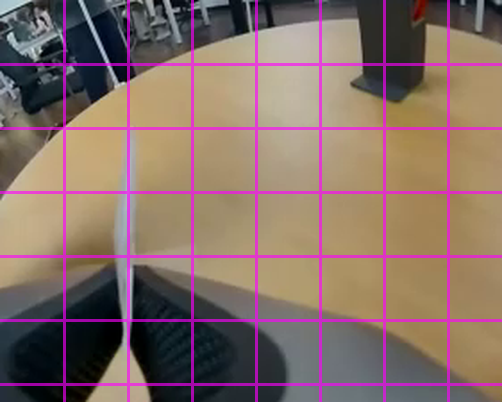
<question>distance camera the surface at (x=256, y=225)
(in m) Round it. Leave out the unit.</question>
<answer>0.29</answer>
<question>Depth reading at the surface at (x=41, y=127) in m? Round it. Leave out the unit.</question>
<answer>2.08</answer>
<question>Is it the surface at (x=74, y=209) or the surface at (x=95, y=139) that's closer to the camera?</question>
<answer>surface at (x=74, y=209)</answer>
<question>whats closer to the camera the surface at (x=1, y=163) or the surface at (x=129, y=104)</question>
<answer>surface at (x=129, y=104)</answer>
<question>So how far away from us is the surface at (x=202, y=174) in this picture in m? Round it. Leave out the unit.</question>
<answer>0.34</answer>
